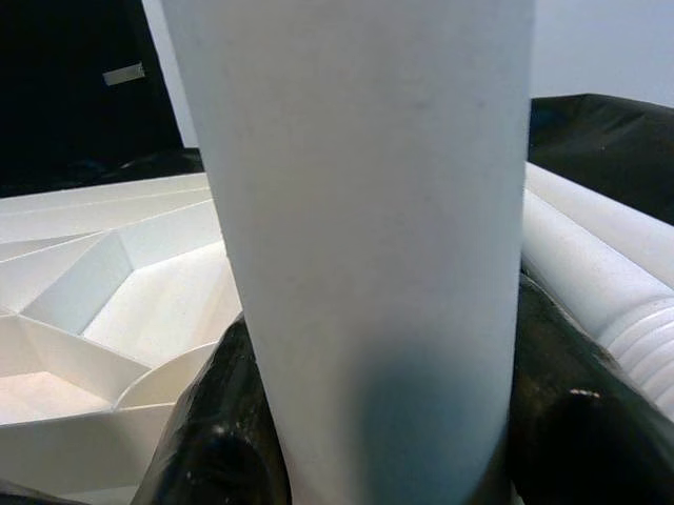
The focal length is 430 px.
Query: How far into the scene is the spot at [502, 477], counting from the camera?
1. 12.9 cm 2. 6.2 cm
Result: 2. 6.2 cm
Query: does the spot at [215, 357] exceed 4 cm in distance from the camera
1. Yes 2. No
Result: 1. Yes
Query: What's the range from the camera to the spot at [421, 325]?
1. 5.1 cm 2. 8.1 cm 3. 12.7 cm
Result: 1. 5.1 cm
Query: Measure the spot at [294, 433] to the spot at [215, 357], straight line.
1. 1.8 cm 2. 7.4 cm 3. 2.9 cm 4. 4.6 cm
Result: 1. 1.8 cm
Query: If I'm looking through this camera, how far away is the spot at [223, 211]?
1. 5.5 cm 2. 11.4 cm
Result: 1. 5.5 cm
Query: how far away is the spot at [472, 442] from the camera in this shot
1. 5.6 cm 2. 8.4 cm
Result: 1. 5.6 cm
